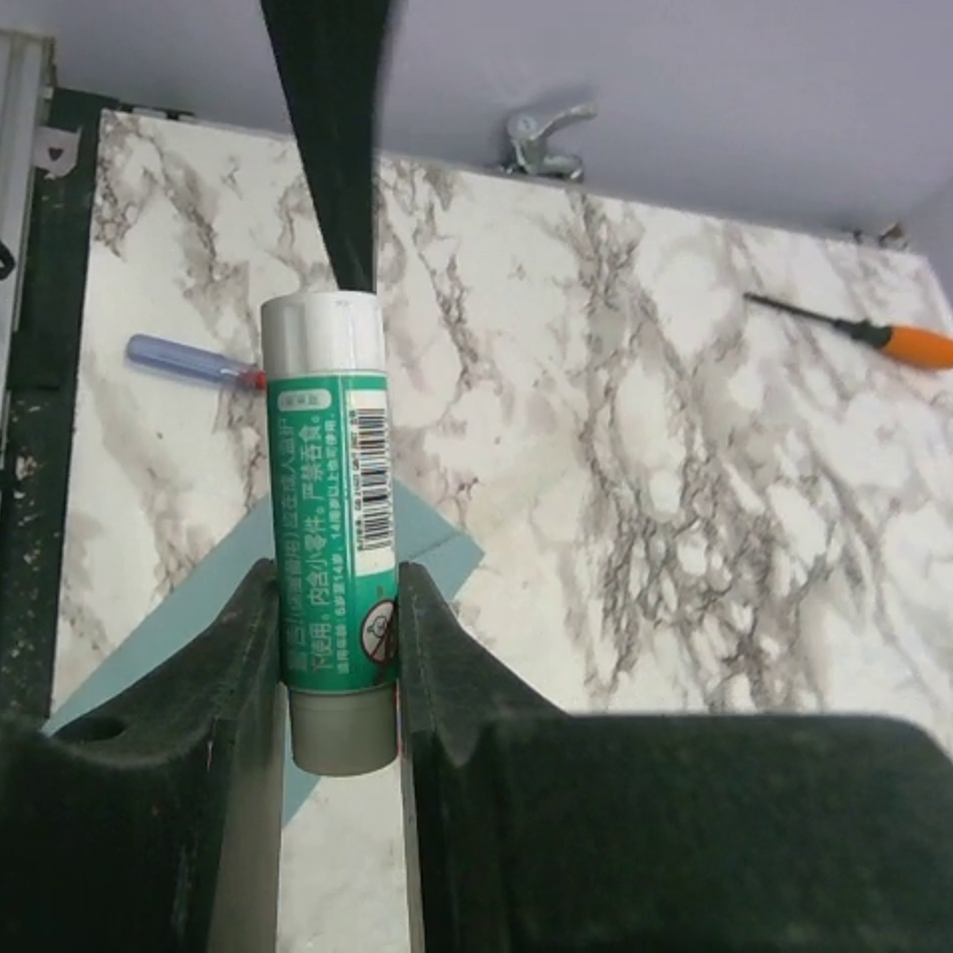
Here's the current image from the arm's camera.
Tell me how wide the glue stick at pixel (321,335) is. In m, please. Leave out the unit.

0.018

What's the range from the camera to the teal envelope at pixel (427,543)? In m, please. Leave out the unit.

0.425

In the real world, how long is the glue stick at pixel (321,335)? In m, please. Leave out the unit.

0.072

